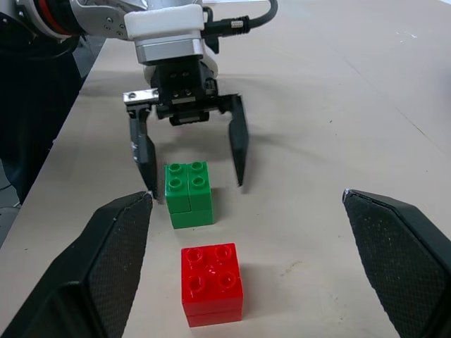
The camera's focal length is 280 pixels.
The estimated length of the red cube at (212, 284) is 0.044 m.
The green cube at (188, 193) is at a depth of 0.183 m.
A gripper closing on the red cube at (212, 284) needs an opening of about 0.030 m.
